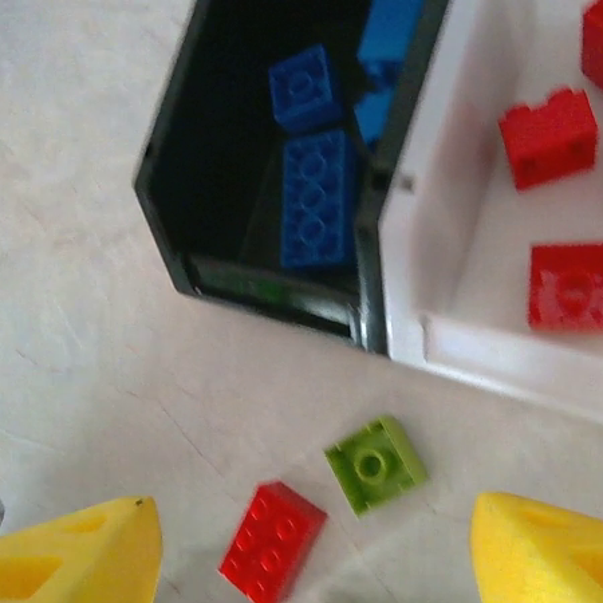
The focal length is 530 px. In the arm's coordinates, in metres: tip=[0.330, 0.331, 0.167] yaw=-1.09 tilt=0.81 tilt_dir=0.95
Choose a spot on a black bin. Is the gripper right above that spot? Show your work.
Black bin: pixel (170, 161)
Going straight down, the gripper lands at: (464, 479)
Error right in the image ≈ -0.104 m
Error up in the image ≈ 0.139 m
Image right, in the arm's axes = (cos(yaw), sin(yaw)) = (cos(-1.09), sin(-1.09)) = (0.462, -0.887)
Image up, in the arm's axes = (-sin(yaw), cos(yaw)) = (0.887, 0.462)
Move = error right * image right + error up * image up = -0.104 * (0.462, -0.887) + 0.139 * (0.887, 0.462) = (0.075, 0.156) m
Target = tip + move = (0.330, 0.331) + (0.075, 0.156) = (0.405, 0.487) m
Length of the move = sqrt(0.075^2 + 0.156^2) = 0.173 m
Lined up (within 0.02 m)? 0.173 >= 0.02, so no
